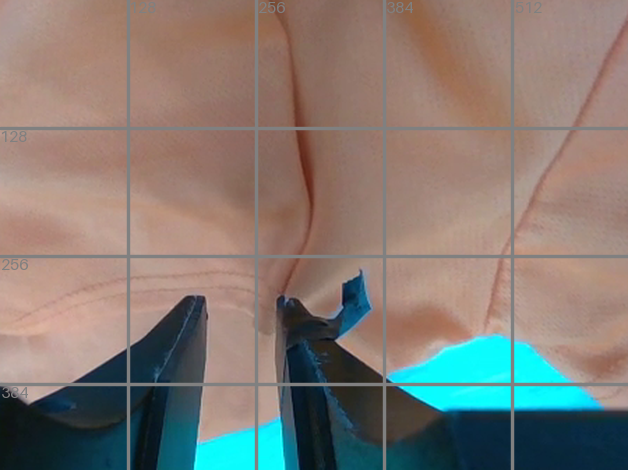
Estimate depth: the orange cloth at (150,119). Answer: The orange cloth at (150,119) sits about 0.167 m away.
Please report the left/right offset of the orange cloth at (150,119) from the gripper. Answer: I'd say 0.028 m to the left.
